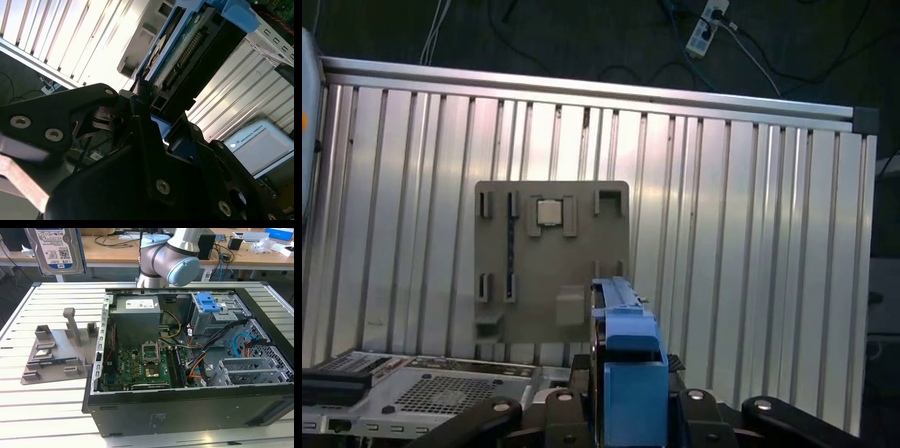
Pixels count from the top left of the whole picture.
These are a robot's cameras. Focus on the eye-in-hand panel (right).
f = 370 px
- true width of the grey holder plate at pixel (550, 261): 20.5 cm
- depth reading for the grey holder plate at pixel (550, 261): 49.9 cm
